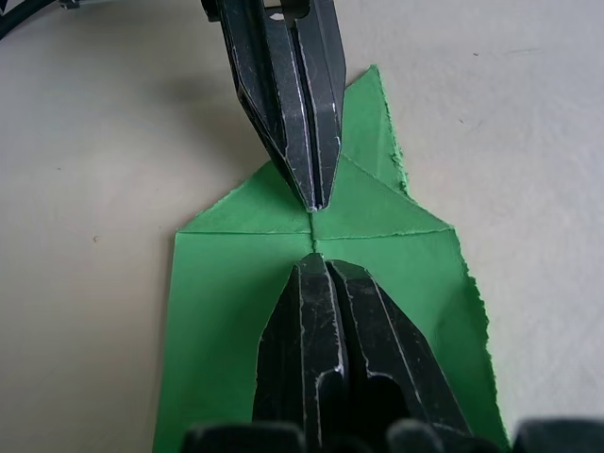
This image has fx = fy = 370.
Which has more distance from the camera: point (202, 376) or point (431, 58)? point (431, 58)
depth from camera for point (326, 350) 6.1 cm
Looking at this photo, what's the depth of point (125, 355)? 10.0 cm
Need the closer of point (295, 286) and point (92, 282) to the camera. point (295, 286)
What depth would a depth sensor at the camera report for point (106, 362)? 9.9 cm
